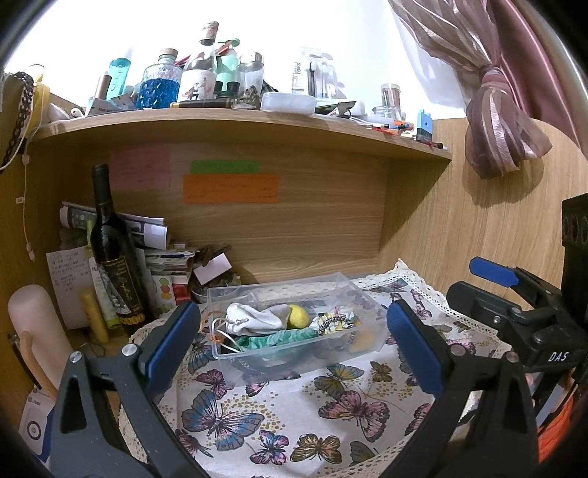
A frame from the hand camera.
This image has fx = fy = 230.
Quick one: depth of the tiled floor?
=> Not in this picture
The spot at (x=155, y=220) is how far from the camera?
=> 30.9 cm
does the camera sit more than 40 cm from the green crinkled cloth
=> No
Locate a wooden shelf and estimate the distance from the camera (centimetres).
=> (x=257, y=125), 26.5 cm
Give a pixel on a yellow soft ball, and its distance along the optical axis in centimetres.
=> (x=298, y=316), 35.6 cm
